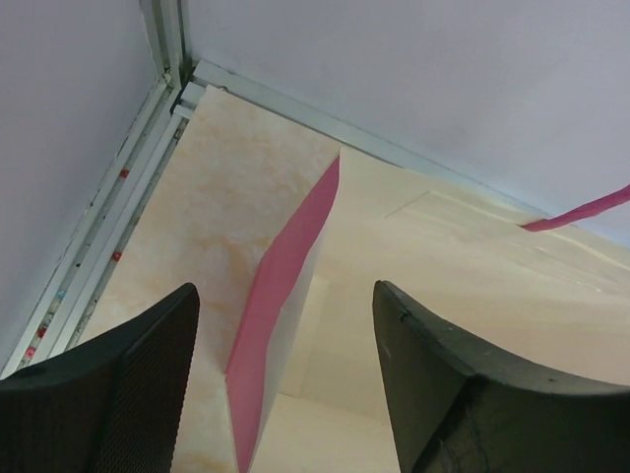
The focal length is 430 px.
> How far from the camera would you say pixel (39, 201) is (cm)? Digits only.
31.4
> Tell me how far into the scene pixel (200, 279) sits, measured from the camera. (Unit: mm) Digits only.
382
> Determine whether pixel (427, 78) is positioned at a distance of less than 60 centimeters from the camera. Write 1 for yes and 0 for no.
1
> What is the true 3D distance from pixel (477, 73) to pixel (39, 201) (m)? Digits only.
0.360
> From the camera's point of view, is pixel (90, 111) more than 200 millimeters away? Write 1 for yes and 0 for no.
1
